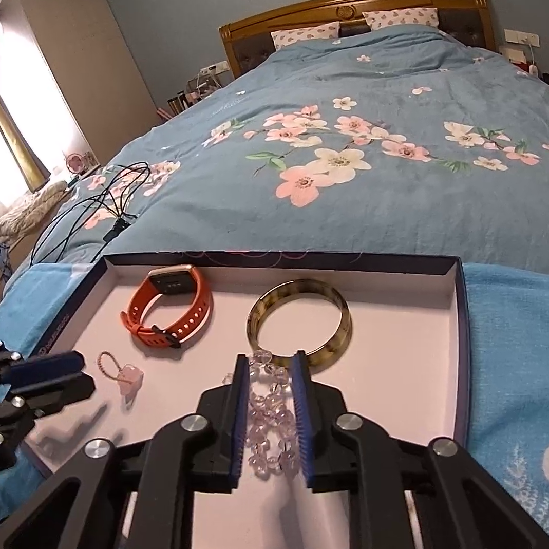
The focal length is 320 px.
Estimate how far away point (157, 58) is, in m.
2.051
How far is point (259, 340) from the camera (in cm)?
19.2
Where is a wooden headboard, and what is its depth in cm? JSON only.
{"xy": [250, 52], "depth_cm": 173.3}
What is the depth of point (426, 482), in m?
0.060
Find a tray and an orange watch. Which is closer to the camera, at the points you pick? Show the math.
Tray: at (270, 538), depth ≈ 11.1 cm
Orange watch: at (182, 279), depth ≈ 23.1 cm
Comparison: 11.1 < 23.1
Answer: tray
